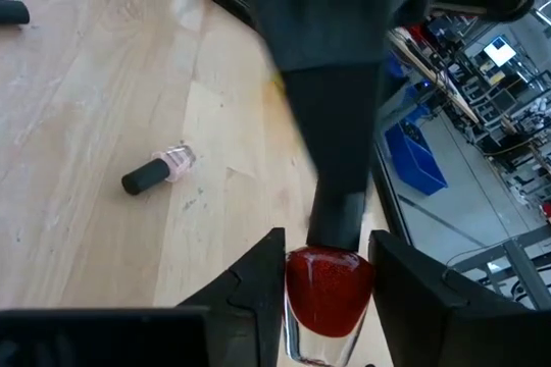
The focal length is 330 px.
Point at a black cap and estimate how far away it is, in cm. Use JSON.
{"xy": [151, 173], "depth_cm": 23.0}
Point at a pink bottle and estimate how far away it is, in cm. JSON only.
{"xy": [171, 163], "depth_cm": 24.2}
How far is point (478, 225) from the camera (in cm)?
363.0
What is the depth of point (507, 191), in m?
5.082
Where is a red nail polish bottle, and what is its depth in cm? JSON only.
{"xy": [330, 274], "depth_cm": 8.8}
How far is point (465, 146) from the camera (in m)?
5.307
